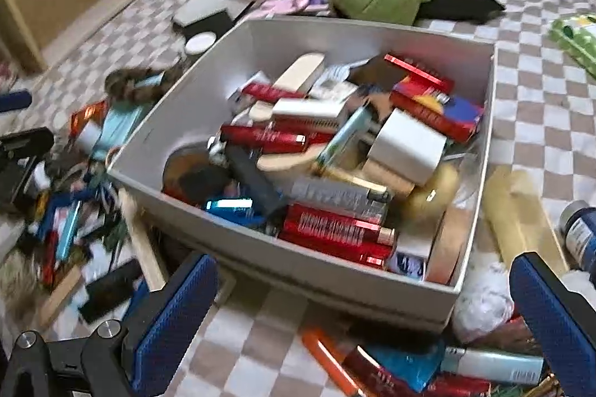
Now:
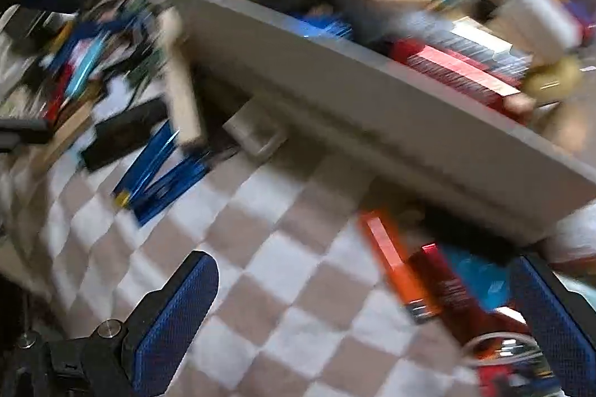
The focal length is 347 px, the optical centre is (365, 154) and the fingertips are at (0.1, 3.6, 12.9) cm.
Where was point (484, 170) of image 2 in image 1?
[370, 294]
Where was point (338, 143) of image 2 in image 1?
[271, 283]
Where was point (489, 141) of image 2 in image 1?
[365, 279]
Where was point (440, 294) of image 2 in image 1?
[375, 384]
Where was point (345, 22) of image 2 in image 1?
[249, 197]
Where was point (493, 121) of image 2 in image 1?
[361, 268]
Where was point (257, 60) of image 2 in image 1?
[195, 232]
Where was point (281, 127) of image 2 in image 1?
[229, 275]
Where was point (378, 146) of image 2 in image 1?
[298, 285]
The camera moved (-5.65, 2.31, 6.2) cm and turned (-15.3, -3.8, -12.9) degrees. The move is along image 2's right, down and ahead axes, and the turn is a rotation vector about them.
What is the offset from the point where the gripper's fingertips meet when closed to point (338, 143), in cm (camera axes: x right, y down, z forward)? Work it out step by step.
In image 1: (271, 283)
Lens distortion: too large to triangulate
Depth ≈ 24.1 cm
Right of the camera = (x - centre x) × depth / focal length = (338 - 365) × 24.1 / 347 = -1.9 cm
Down from the camera = (y - centre y) × depth / focal length = (143 - 154) × 24.1 / 347 = -0.8 cm
From the fingertips = (right, down, depth) - fingertips = (-1.9, -0.8, 24.1) - (0.1, 3.6, 12.9) = (-2.0, -4.4, 11.2) cm
Would the fingertips close on that exact spot? no
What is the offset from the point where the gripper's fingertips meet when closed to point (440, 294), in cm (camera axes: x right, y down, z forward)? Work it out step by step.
In image 1: (375, 384)
Lens distortion: too large to triangulate
Depth ≈ 20.0 cm
Right of the camera ≈ 4.7 cm
Down from the camera ≈ 8.7 cm
From the fingertips = (right, down, depth) - fingertips = (4.7, 8.7, 20.0) - (0.1, 3.6, 12.9) = (4.6, 5.1, 7.1) cm
Would the fingertips close on that exact spot? no
